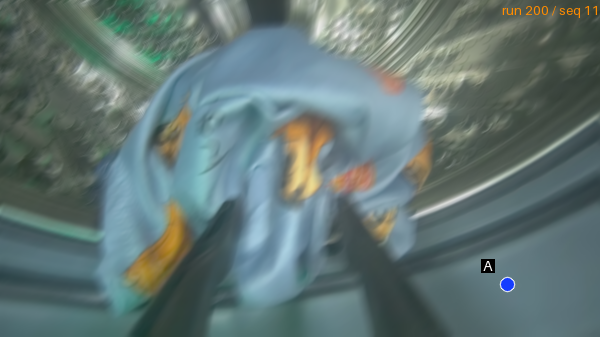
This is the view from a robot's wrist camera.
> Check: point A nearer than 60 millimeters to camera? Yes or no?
No.
